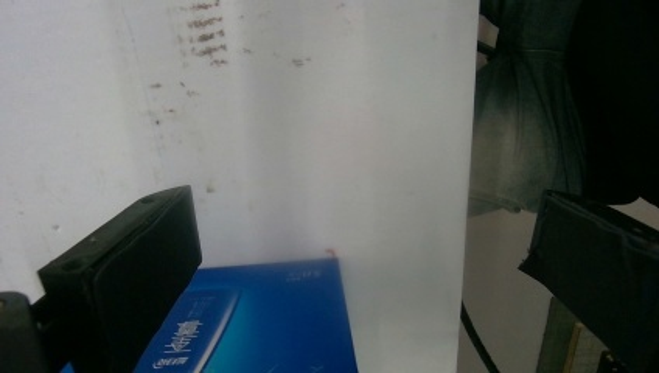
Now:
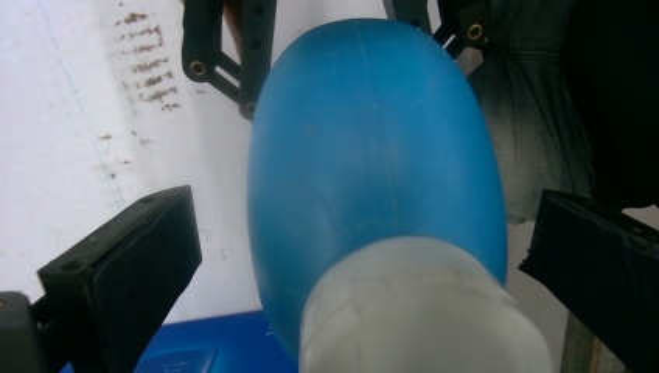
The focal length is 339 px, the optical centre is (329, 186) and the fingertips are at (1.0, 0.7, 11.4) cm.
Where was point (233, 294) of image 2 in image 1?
[257, 245]
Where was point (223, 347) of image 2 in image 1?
[248, 287]
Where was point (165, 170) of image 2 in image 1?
[207, 121]
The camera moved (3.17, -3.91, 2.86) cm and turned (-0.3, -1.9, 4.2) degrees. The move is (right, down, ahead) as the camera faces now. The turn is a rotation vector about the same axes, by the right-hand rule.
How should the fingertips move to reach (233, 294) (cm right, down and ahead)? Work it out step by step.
In image 1: (257, 245)
Lens distortion: small
Without the rotation = (257, 245) rotated by (0.3, 1.9, -4.2) degrees = (273, 247)
Disparity in y = 247 − 294 = -47 px
Pixels from centre = 247 − 186 = 61 px
Depth = (focal length × move down − pixels from centre × move ahead) ÷ disparity = (339 × (-3.91) − 61 × 2.86) ÷ (-47) = (-1325.49 − 174.46) ÷ (-47) = -1499.95 ÷ (-47) = 31.9 cm
Right of the camera = (x − centre x) × depth ÷ focal length = (233 − 329) × 31.9 ÷ 339 = -9.0 cm
Down from the camera = (y − centre y) × depth ÷ focal length = (294 − 186) × 31.9 ÷ 339 = 10.2 cm
Offset = (right, down, depth) − fingertips = (-9.0, 10.2, 31.9) − (1.0, 0.7, 11.4) = (-10.0, 9.5, 20.5) cm
Between the fingers? no
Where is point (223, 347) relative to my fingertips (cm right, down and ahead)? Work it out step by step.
In image 1: (248, 287)
Lens distortion: small
Without the rotation = (248, 287) rotated by (0.3, 1.9, -4.2) degrees = (267, 290)
Disparity in y = 290 − 347 = -57 px
Pixels from centre = 290 − 186 = 104 px
Depth = (focal length × move down − pixels from centre × move ahead) ÷ disparity = (339 × (-3.91) − 104 × 2.86) ÷ (-57) = (-1325.49 − 297.44) ÷ (-57) = -1622.93 ÷ (-57) = 28.5 cm
Right of the camera ≈ -9.1 cm
Down from the camera ≈ 13.7 cm
Offset = (right, down, depth) − fingertips = (-9.1, 13.7, 28.5) − (1.0, 0.7, 11.4) = (-10.1, 13.0, 17.1) cm
Between the fingers? no
